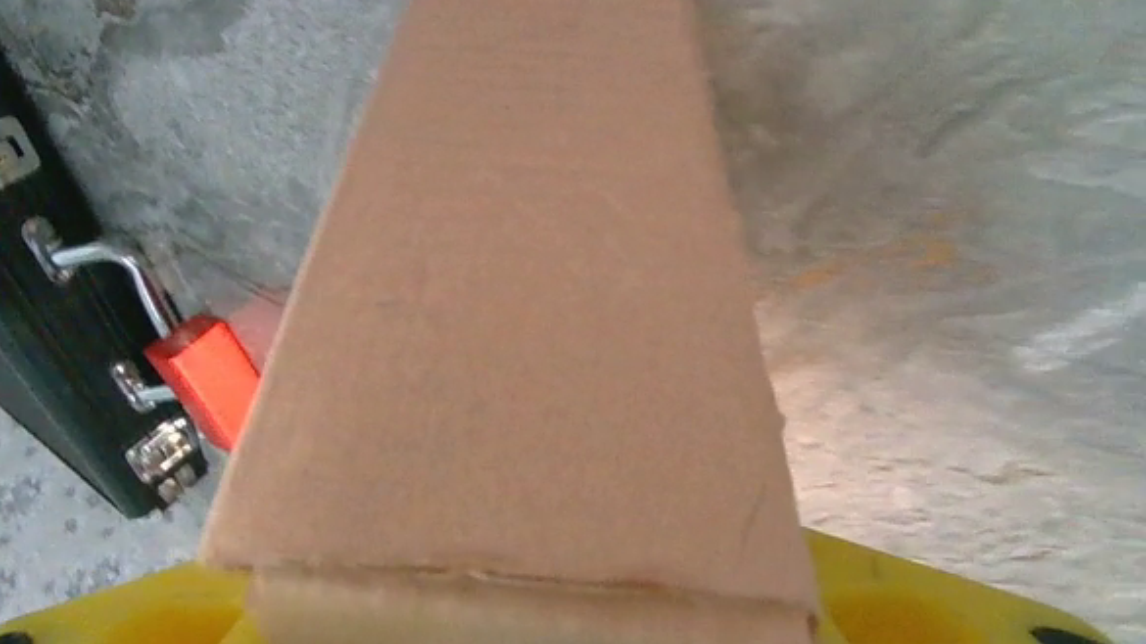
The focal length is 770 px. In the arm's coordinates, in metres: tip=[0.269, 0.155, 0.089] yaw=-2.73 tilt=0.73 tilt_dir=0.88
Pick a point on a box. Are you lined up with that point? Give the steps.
Box: at (520, 320)
Spot straight below the gripper: (789, 228)
Offset right in the image ≈ -0.004 m
Offset up in the image ≈ 0.037 m, after correcting for the viewing angle (in raw pixels, the point is below the landing spot)
Image right, in the arm's axes = (cos(yaw), sin(yaw)) = (cos(-2.73), sin(-2.73)) = (-0.916, -0.400)
Image up, in the arm's axes = (-sin(yaw), cos(yaw)) = (0.400, -0.916)
Move = offset right × image right + offset up × image up = -0.004 × (-0.916, -0.400) + 0.037 × (0.400, -0.916) = (0.018, -0.032) m
Goal = tip + move = (0.269, 0.155) + (0.018, -0.032) = (0.287, 0.123) m
Length of the move = √(0.018² + (-0.032)²) = 0.037 m
Lined up (within 0.02 m)? 0.037 ≥ 0.02, so no
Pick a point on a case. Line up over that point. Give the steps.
Case: at (10, 320)
Spot straight below the gripper: (789, 228)
Offset right in the image ≈ -0.310 m
Offset up in the image ≈ -0.164 m
Image right, in the arm's axes = (cos(yaw), sin(yaw)) = (cos(-2.73), sin(-2.73)) = (-0.916, -0.400)
Image up, in the arm's axes = (-sin(yaw), cos(yaw)) = (0.400, -0.916)
Move = offset right × image right + offset up × image up = -0.310 × (-0.916, -0.400) + (-0.164) × (0.400, -0.916) = (0.218, 0.274) m
Goal = tip + move = (0.269, 0.155) + (0.218, 0.274) = (0.487, 0.429) m
Length of the move = √(0.218² + 0.274²) = 0.350 m
Already lined up (within 0.02 m)? 0.350 ≥ 0.02, so no
